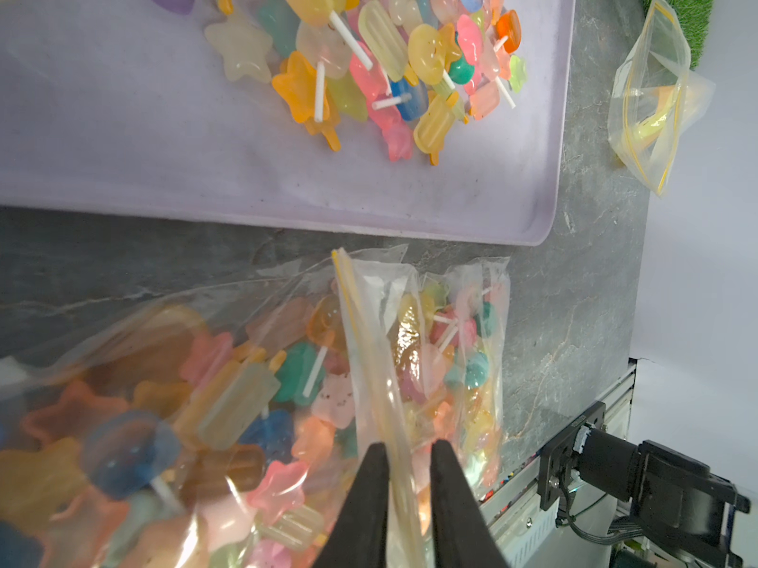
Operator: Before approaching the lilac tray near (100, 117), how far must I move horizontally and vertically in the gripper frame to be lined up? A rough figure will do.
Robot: Left 8 centimeters, up 9 centimeters.
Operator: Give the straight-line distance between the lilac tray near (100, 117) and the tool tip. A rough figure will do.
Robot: 13 centimeters.
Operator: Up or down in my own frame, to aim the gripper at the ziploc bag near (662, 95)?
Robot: Up.
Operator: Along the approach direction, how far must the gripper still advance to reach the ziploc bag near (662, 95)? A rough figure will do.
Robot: 31 centimeters.
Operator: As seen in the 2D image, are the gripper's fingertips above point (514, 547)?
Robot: Yes.
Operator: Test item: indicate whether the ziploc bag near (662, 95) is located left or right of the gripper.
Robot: Right.
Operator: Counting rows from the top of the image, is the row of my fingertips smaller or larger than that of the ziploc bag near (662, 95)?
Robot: Larger.
